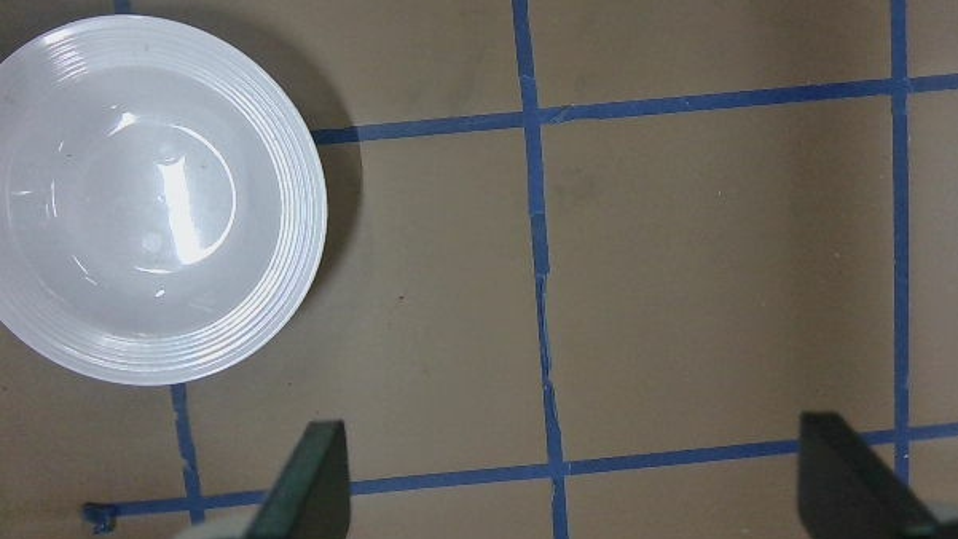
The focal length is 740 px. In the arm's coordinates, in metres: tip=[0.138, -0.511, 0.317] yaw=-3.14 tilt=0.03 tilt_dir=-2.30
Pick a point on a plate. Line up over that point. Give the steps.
Plate: pixel (164, 228)
Spot straight below the gripper: (524, 220)
Offset right in the image ≈ -0.229 m
Offset up in the image ≈ -0.001 m
Image right, in the arm's axes = (cos(yaw), sin(yaw)) = (cos(-3.14), sin(-3.14)) = (-1.000, -0.002)
Image up, in the arm's axes = (-sin(yaw), cos(yaw)) = (0.002, -1.000)
Move = offset right × image right + offset up × image up = -0.229 × (-1.000, -0.002) + (-0.001) × (0.002, -1.000) = (0.229, 0.001) m
New position = tip + move = (0.138, -0.511) + (0.229, 0.001) = (0.367, -0.510) m
Distance to move = √(0.229² + 0.001²) = 0.229 m
Lined up before the move (within 0.02 m)? 0.229 ≥ 0.02, so no
